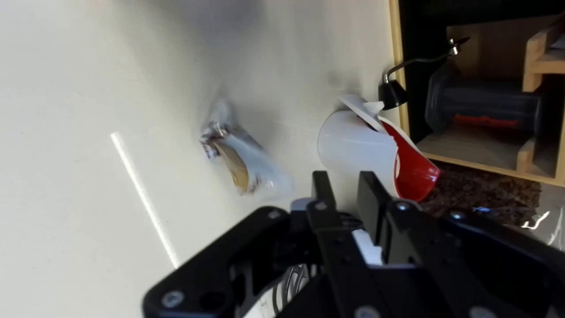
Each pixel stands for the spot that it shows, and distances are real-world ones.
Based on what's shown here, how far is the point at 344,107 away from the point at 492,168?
190 millimetres

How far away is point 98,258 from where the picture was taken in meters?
0.250

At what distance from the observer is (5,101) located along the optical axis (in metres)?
0.196

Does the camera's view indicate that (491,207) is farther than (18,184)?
Yes

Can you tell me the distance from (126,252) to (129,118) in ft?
0.359

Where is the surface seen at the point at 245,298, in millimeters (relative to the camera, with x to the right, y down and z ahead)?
(-12, 43, 101)

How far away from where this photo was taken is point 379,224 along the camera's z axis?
0.455 feet

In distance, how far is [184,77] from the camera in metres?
0.261

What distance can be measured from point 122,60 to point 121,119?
42mm

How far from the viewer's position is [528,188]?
403mm

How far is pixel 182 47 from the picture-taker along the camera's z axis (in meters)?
0.254

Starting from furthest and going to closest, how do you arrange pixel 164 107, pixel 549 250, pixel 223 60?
pixel 223 60 > pixel 164 107 > pixel 549 250

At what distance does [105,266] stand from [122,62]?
158mm

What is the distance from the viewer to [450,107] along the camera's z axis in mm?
429

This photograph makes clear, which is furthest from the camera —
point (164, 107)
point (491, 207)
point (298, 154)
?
point (491, 207)

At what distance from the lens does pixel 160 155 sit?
0.861 ft

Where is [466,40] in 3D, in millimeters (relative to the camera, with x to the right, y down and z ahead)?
(239, -158, 426)

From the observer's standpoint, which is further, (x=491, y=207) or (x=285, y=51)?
(x=491, y=207)

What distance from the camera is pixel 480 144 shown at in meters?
0.421

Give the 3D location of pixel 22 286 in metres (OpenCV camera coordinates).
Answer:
(-0.180, 0.087, 0.223)

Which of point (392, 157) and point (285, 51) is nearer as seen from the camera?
point (392, 157)

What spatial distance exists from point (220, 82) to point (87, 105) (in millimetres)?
103
